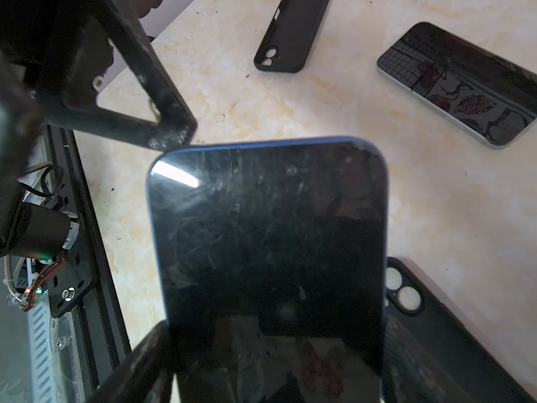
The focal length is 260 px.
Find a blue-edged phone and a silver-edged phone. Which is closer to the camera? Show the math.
Blue-edged phone: pixel (270, 243), depth ≈ 7.8 cm
Silver-edged phone: pixel (469, 84), depth ≈ 24.5 cm
Compare the depths: 7.8 < 24.5
Closer: blue-edged phone
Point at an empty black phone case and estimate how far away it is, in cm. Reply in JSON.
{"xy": [440, 325], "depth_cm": 19.2}
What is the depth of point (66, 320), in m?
0.32
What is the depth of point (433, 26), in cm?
28.0
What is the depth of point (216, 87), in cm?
39.3
